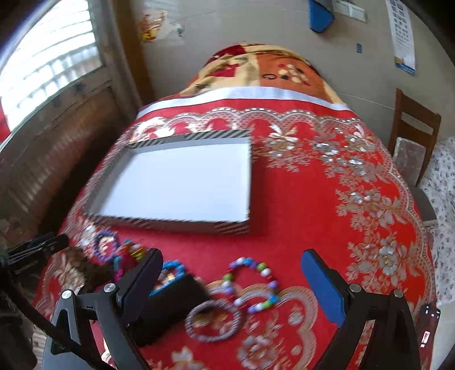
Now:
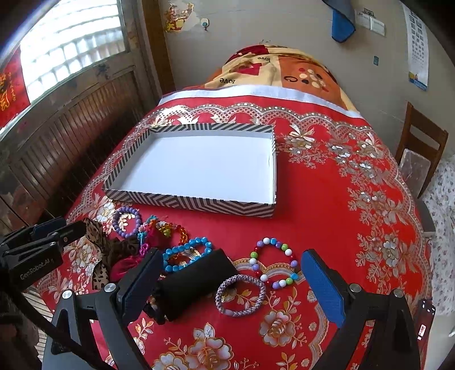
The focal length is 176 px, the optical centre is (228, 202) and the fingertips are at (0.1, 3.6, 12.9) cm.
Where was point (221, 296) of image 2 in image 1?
[193, 322]
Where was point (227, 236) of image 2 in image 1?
[199, 258]
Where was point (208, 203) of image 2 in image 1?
[179, 224]
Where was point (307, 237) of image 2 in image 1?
[288, 252]
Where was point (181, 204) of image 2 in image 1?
[154, 226]
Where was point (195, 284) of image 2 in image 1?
[166, 311]
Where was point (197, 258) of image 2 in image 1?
[170, 283]
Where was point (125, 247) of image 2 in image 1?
[103, 272]
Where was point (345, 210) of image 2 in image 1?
[333, 217]
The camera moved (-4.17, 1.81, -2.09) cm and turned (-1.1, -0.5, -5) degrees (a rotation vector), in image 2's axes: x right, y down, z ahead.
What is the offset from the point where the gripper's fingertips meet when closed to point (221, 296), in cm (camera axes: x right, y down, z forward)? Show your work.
Match in image 1: (193, 322)
Lens distortion: too large to triangulate
Depth ≈ 18.0 cm
Right of the camera ≈ -0.9 cm
Down from the camera ≈ 10.7 cm
From the fingertips = (right, down, depth) - fingertips = (-0.9, 10.7, 18.0) - (0.1, 3.6, 12.9) = (-1.0, 7.1, 5.1) cm
Is that point where the fingertips would close? no
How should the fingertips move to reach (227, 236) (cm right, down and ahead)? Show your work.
Match in image 1: (199, 258)
Lens distortion: small
Corrected for the turn = (199, 258) rotated by (1.1, 0.5, 5) degrees = (196, 252)
Parallax in x = 196 - 227 = -31 px
Pixels from centre = 196 - 228 = -32 px
Depth = (focal length × move right - pixels from centre × move ahead) / parallax = (176 × (-4.17) - (-32) × (-2.09)) / (-31) = (-733.92 - 66.88) / (-31) = -800.8 / (-31) = 25.8 cm
Right of the camera = (x - centre x) × depth / focal length = (227 - 228) × 25.8 / 176 = -0.1 cm
Down from the camera = (y - centre y) × depth / focal length = (236 - 202) × 25.8 / 176 = 5.0 cm
From the fingertips = (right, down, depth) - fingertips = (-0.1, 5.0, 25.8) - (0.1, 3.6, 12.9) = (-0.2, 1.4, 12.9) cm
Is that point where the fingertips would close? no
